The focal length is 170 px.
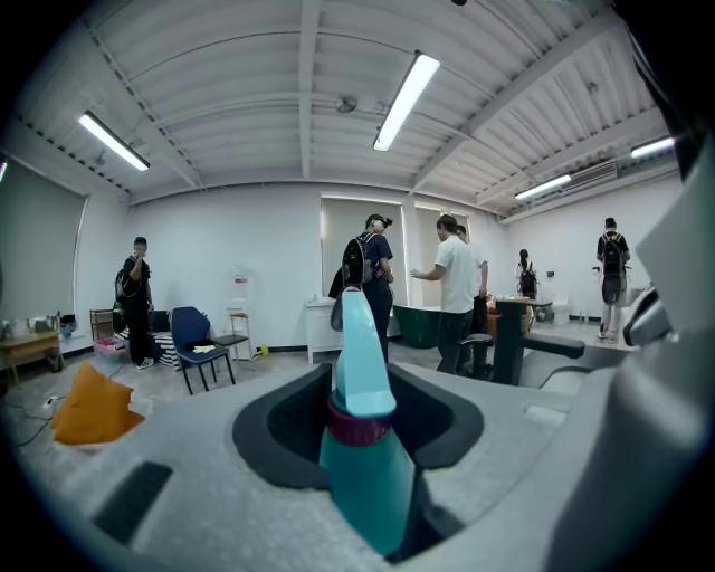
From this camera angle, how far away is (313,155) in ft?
7.050

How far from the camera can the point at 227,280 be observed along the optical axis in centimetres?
221.2

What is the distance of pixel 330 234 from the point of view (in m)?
2.758

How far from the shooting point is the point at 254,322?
2.279 m

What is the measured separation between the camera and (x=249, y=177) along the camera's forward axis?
2.190 m

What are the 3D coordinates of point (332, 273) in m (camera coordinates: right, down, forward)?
(-0.424, -0.152, 2.717)

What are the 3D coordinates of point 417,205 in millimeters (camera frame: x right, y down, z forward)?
(1229, -1623, 3244)

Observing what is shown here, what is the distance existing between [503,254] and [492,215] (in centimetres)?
111.4

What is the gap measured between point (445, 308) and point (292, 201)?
2.704 m

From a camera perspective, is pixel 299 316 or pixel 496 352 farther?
pixel 299 316

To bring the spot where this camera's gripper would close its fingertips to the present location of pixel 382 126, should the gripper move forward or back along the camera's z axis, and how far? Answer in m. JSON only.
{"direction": "forward", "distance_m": 1.273}

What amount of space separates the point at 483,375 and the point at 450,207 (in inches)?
162.36

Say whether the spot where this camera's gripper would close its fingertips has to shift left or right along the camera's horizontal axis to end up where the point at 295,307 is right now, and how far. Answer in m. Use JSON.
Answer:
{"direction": "left", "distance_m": 0.968}

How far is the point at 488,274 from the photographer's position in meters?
3.534

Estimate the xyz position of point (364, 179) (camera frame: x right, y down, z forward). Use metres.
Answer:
(0.109, -1.777, 2.637)

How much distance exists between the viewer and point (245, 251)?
2308 millimetres

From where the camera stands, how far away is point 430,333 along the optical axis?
2339mm

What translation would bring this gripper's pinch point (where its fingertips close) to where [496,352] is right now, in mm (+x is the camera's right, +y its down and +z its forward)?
(242, 73, 132)

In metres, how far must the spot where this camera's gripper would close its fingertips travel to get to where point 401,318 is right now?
2.570

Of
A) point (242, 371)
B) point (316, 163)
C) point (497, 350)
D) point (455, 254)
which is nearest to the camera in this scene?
point (497, 350)

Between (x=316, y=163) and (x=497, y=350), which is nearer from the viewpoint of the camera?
(x=497, y=350)

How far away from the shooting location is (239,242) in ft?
7.511

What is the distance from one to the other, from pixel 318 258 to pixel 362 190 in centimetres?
152.5

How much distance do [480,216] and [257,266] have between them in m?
5.056

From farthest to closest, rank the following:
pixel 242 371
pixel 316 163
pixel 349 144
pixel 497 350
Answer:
pixel 316 163
pixel 349 144
pixel 242 371
pixel 497 350

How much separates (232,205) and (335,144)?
1896mm
